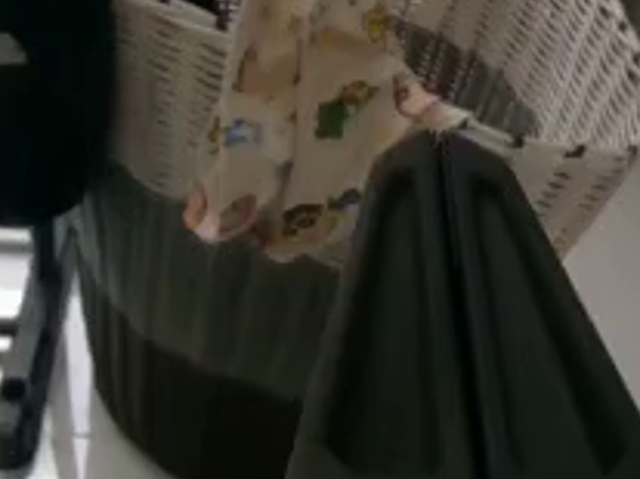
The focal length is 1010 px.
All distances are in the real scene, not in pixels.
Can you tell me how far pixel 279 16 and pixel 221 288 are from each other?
26.9 centimetres

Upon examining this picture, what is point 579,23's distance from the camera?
0.718 metres

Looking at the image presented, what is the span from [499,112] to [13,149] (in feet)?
1.356

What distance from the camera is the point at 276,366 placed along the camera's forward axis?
0.739 meters

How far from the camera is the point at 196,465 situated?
84.8 centimetres

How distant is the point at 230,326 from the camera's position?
0.720 meters

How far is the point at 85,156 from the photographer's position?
614 mm

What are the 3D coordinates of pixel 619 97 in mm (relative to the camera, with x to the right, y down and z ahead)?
(200, -95, 652)

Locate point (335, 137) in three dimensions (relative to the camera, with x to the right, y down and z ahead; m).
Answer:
(0.009, -0.053, 0.515)

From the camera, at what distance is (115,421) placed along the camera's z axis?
90.8 cm

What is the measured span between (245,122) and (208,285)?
232 millimetres

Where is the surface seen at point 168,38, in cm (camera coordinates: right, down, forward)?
(-8.6, -11.7, 57.7)

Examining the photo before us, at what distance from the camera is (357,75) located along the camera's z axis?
503mm

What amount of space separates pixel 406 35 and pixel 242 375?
33.8 cm

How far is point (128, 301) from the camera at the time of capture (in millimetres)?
766

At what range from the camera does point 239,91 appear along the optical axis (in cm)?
48.3
